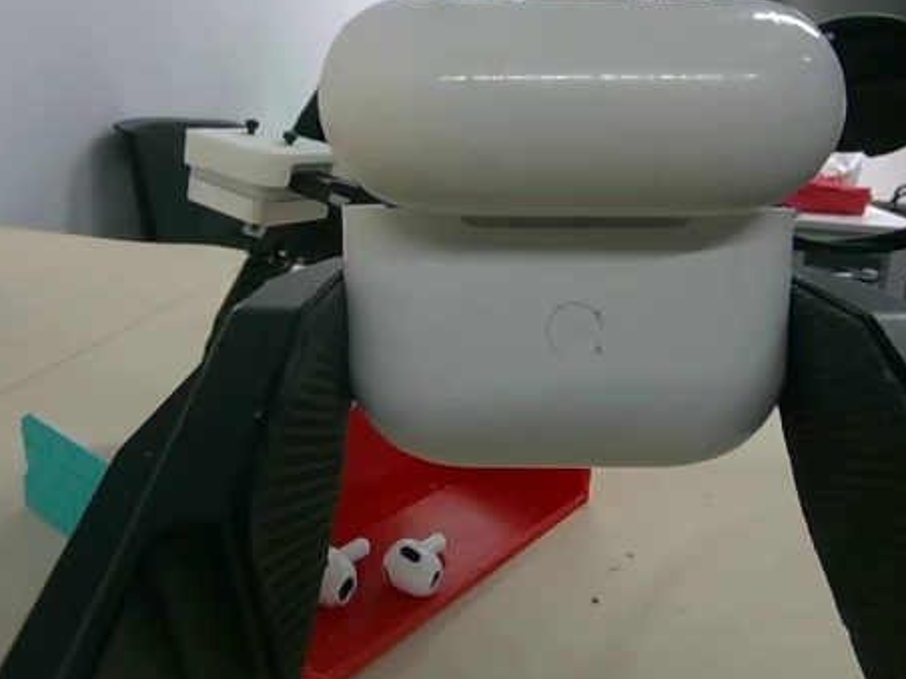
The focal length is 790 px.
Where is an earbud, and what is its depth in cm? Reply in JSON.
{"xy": [413, 565], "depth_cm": 24.7}
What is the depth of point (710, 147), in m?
0.074
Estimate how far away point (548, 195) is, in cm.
7.7
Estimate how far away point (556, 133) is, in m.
0.073
